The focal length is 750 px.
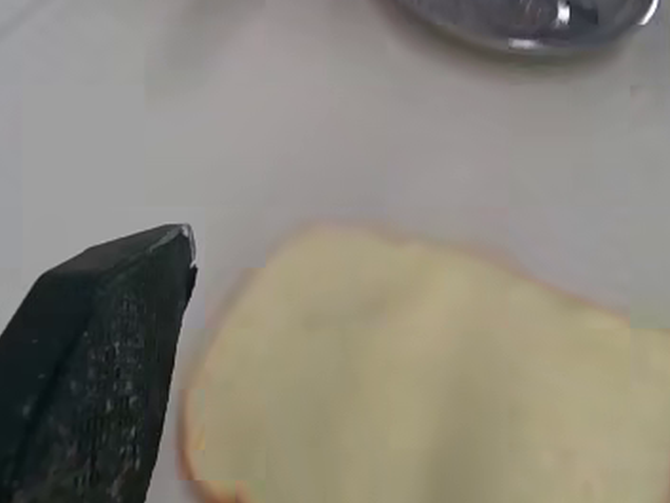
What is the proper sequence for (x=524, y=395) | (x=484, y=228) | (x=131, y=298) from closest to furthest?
(x=131, y=298) → (x=524, y=395) → (x=484, y=228)

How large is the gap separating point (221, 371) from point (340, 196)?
85 millimetres

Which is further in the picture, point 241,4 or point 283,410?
point 241,4

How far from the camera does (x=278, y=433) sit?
0.214 metres

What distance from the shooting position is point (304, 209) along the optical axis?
0.275 metres

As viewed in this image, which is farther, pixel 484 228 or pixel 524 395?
pixel 484 228

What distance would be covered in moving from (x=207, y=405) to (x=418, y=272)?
77mm

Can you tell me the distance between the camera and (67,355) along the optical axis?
0.068m

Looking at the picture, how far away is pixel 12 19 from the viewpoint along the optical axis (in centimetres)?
34.2

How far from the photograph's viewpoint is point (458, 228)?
0.890ft

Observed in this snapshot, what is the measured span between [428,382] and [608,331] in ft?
0.195

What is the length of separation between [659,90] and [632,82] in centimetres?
1.3

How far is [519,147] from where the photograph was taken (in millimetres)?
301

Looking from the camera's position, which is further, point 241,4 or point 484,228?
point 241,4

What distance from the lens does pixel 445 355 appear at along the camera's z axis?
0.227 m

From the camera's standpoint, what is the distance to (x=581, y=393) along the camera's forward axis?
0.713 ft

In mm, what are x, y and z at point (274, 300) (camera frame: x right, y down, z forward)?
(-19, 15, 240)

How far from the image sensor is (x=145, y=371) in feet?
0.284

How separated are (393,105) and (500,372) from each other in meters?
0.137

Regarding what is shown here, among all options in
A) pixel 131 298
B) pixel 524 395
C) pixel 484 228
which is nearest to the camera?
pixel 131 298

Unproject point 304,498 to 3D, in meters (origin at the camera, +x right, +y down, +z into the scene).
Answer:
(-0.008, 0.065, 0.203)

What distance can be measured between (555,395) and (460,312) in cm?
3.8

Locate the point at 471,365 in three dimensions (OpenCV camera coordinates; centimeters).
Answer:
(4.1, 3.4, 22.4)
